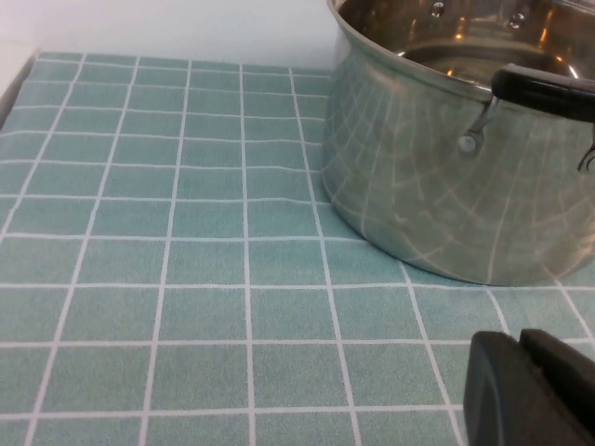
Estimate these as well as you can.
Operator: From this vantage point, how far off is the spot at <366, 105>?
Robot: About 31.9 centimeters.
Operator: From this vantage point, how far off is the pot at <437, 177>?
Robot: About 30.7 centimeters.
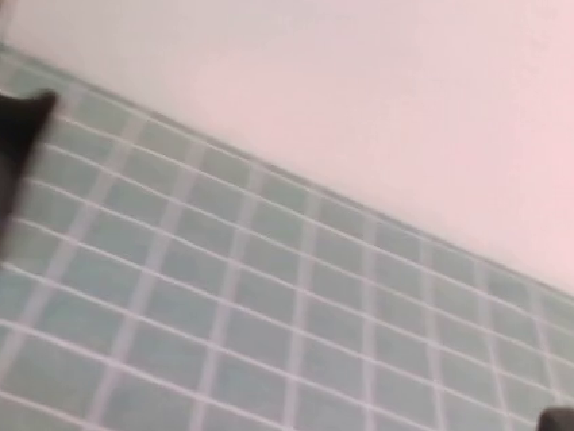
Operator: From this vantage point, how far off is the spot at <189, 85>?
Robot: About 59.5 centimeters.
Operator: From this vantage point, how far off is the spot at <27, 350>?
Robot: About 37.8 centimeters.
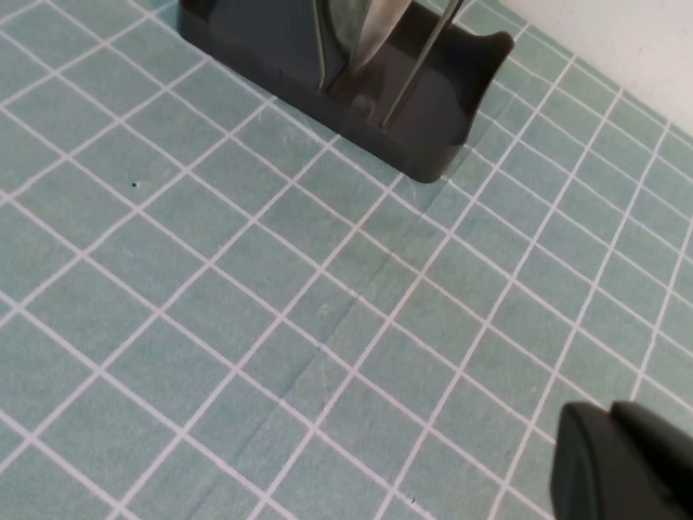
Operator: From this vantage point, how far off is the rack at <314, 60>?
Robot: About 45.4 centimeters.
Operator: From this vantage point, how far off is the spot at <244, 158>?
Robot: About 38.8 centimeters.
